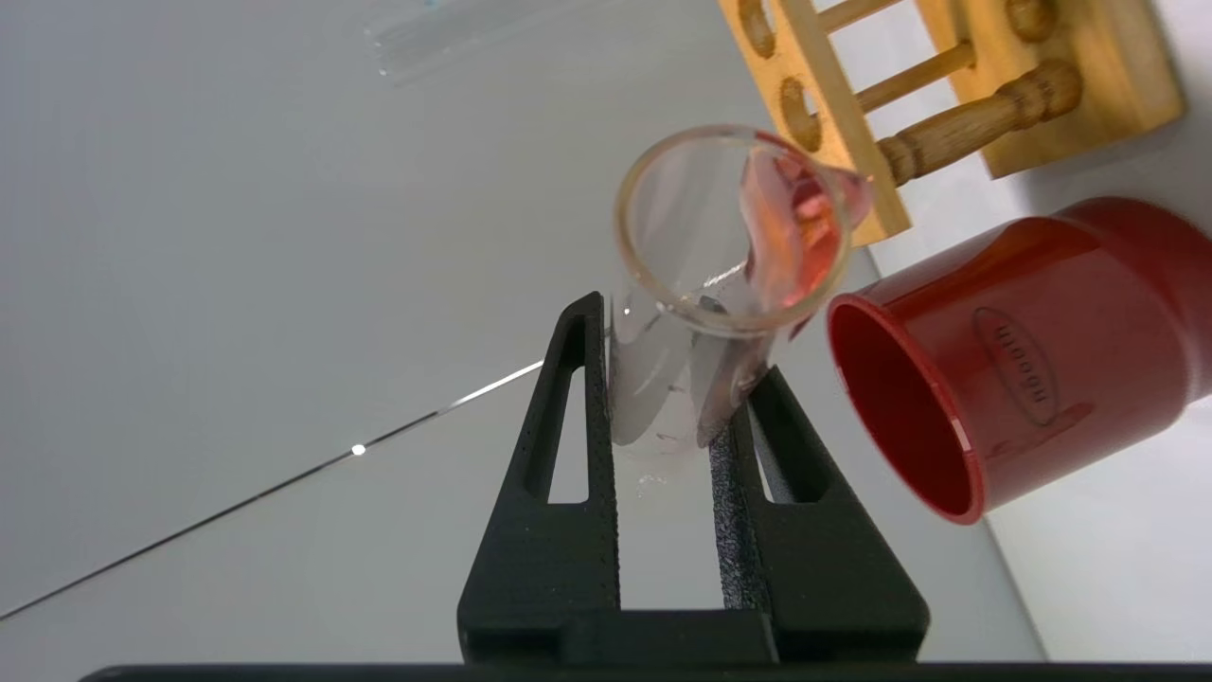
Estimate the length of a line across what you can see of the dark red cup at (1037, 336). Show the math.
Real size ~ 7.5 cm
Edge pixels: (992, 230), (1092, 462)
Size in the image = sqrt((1092 - 992)**2 + (462 - 230)**2) = 253 px
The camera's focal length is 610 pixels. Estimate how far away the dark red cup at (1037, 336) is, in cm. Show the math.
Distance = focal length * real size / size in the image = 610 * 7.5 / 253 = 18.1 cm
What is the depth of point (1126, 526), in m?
0.273
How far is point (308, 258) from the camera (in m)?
0.390
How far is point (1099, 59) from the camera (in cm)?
16.5
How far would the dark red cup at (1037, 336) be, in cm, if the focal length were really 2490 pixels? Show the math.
Distance = focal length * real size / size in the image = 2490 * 7.5 / 253 = 73.8 cm
